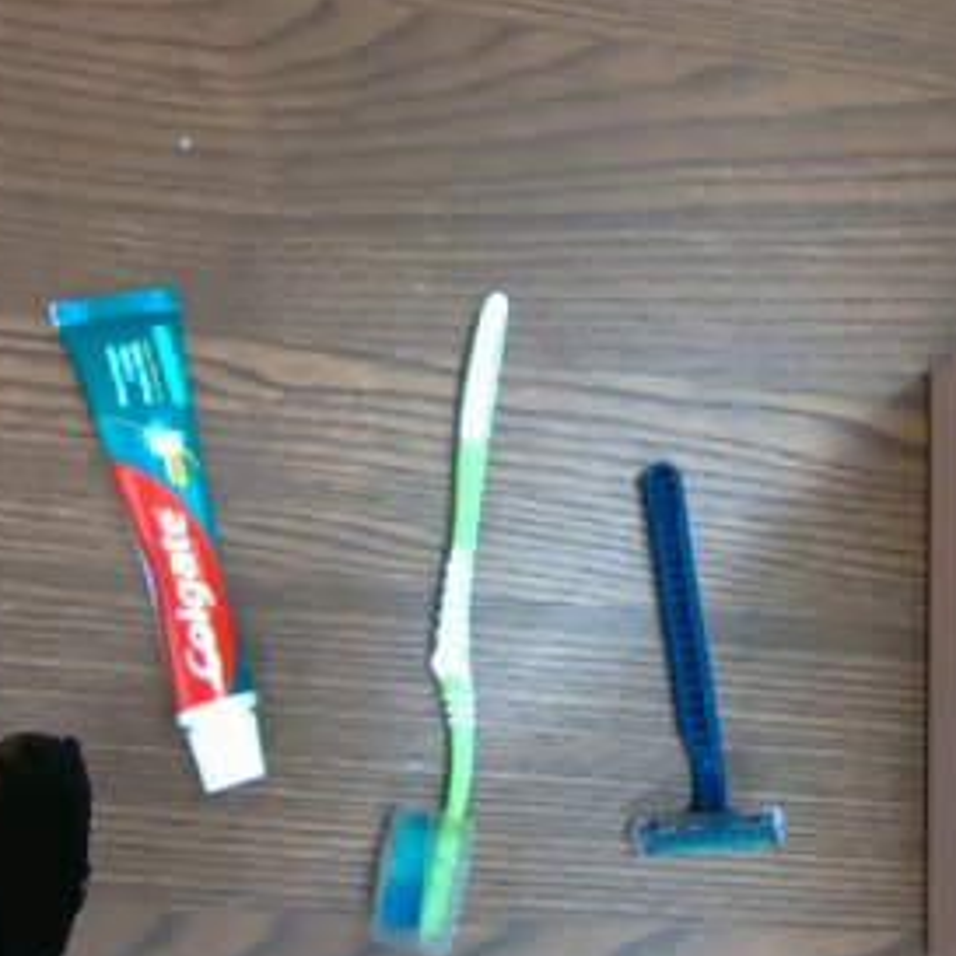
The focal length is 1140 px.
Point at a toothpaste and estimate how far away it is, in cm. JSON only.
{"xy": [117, 327], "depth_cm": 32.6}
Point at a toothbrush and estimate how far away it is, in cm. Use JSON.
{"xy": [428, 838], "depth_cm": 31.0}
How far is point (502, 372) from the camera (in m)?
0.36
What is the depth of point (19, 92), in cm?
34.7
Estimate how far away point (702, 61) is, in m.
0.40
